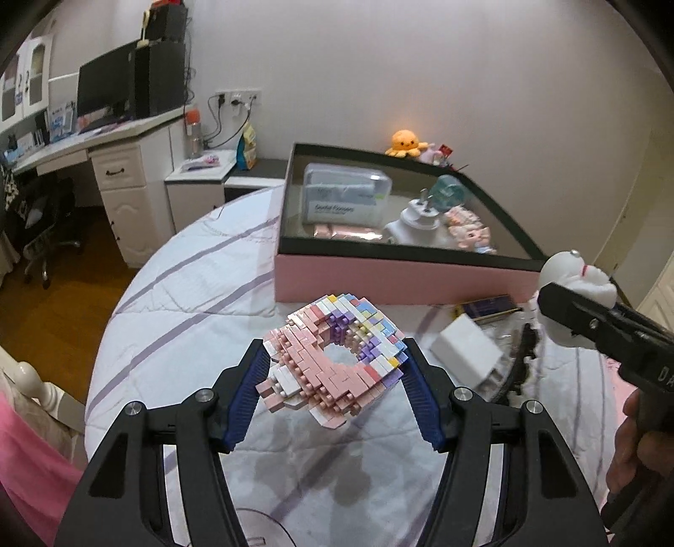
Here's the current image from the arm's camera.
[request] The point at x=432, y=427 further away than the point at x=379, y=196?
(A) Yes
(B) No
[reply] B
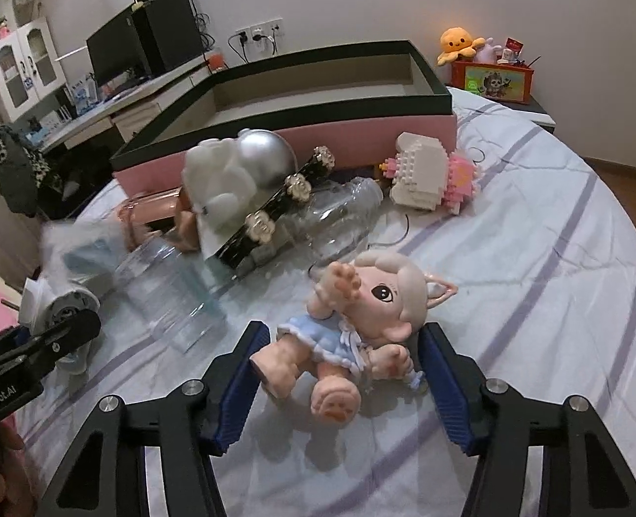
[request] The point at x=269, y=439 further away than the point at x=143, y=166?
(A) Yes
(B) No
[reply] B
